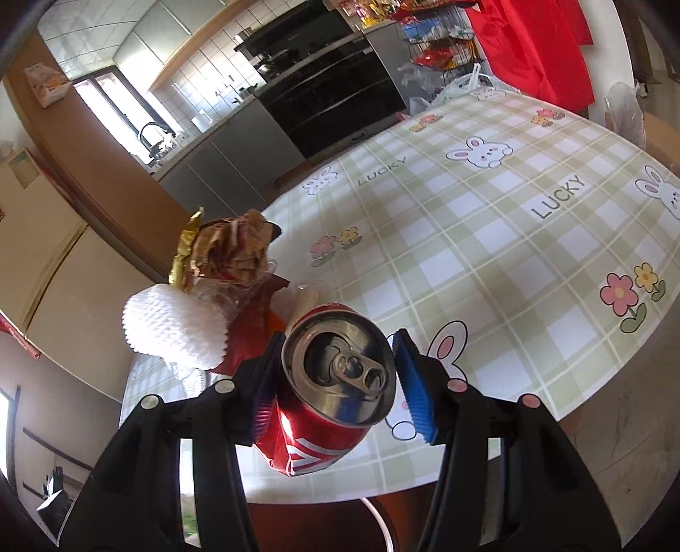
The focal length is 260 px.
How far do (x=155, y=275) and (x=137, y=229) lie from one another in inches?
7.68

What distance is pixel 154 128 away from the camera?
1520mm

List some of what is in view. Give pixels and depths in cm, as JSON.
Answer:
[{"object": "crushed red soda can", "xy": [327, 382], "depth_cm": 9.1}]

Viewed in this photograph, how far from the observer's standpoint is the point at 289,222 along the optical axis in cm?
47.3

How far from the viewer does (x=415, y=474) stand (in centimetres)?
14.0

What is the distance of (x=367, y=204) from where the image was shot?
1.213 feet

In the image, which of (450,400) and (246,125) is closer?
(450,400)

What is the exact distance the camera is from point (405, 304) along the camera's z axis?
23.8 cm

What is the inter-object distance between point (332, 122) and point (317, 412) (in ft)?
6.748

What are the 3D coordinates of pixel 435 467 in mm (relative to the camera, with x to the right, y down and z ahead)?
(66, 136, 136)

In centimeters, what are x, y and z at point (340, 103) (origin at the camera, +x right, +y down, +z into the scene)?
(0.2, -124.3, 164.0)

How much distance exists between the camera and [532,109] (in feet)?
0.992

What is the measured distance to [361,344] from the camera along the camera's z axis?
0.104 metres

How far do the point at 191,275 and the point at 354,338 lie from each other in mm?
224

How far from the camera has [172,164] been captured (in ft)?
3.538

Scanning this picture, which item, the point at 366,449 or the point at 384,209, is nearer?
the point at 366,449

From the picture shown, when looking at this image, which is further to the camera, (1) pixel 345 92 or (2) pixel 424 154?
(1) pixel 345 92

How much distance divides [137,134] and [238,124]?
97.1 cm
